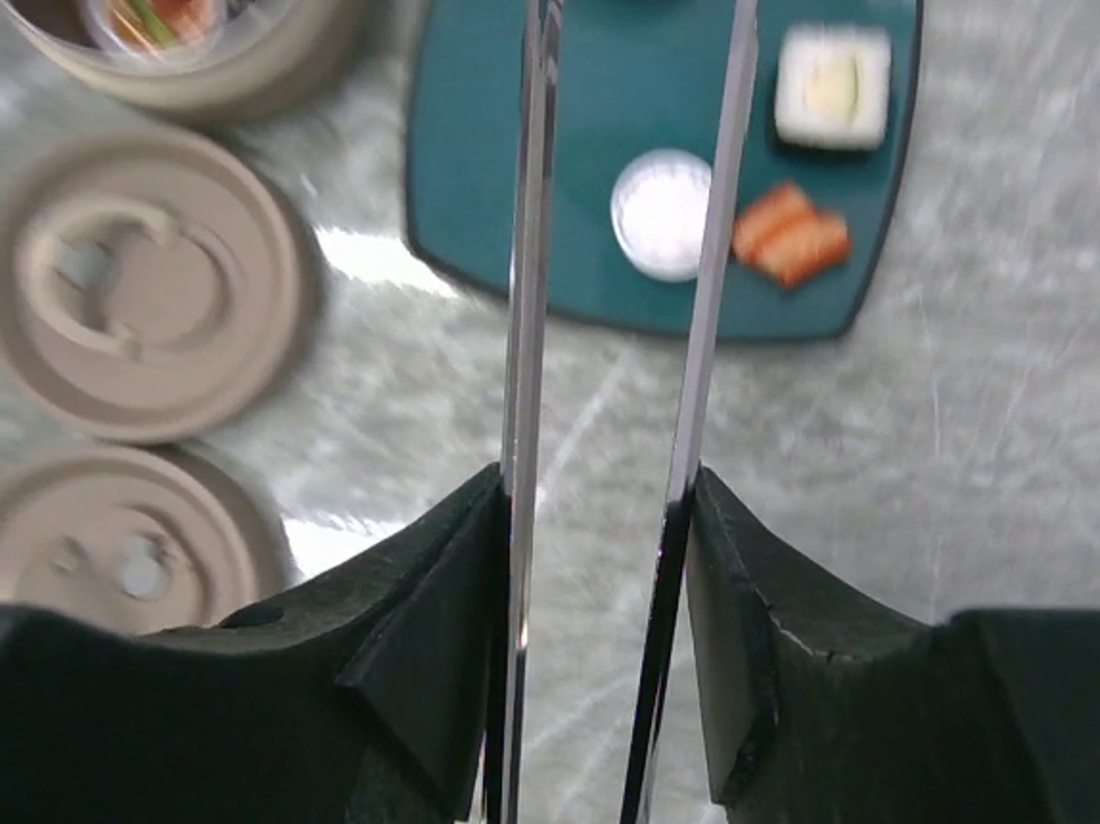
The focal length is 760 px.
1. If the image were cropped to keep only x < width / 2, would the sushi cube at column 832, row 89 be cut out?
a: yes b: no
a
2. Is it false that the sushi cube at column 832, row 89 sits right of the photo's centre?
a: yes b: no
b
